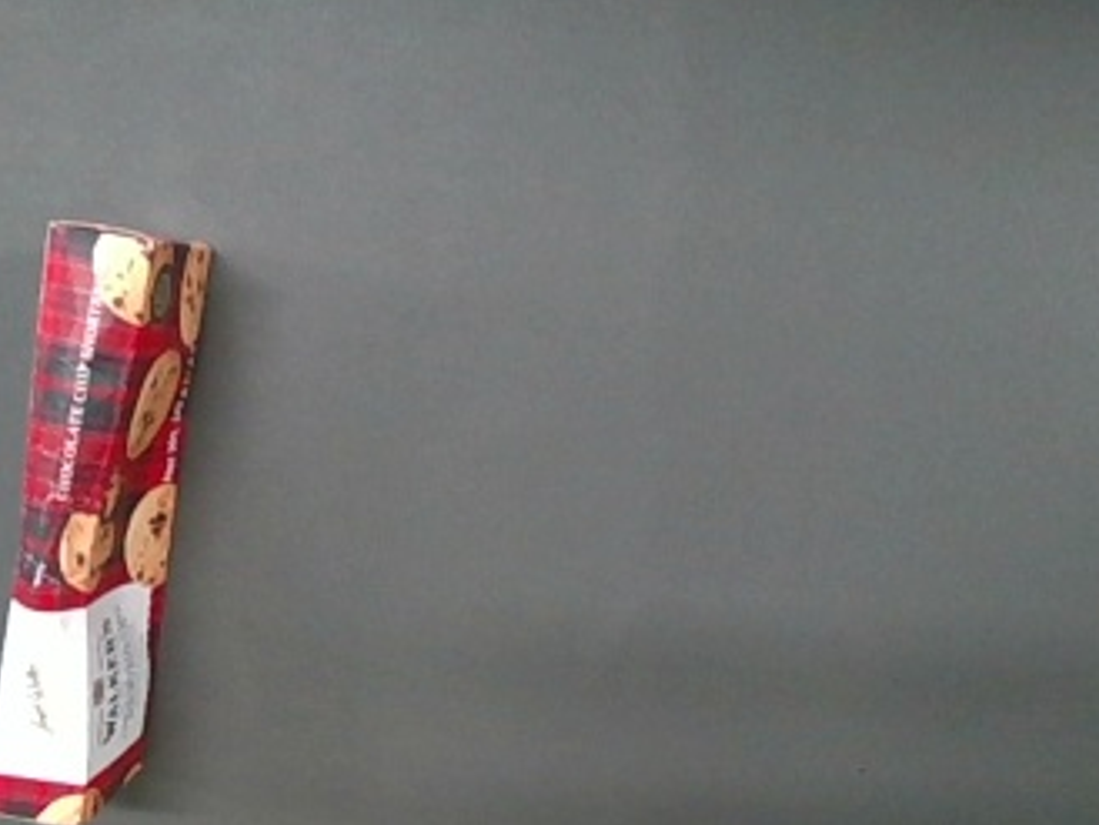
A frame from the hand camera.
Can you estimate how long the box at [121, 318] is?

22.5cm

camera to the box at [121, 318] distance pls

47.0cm

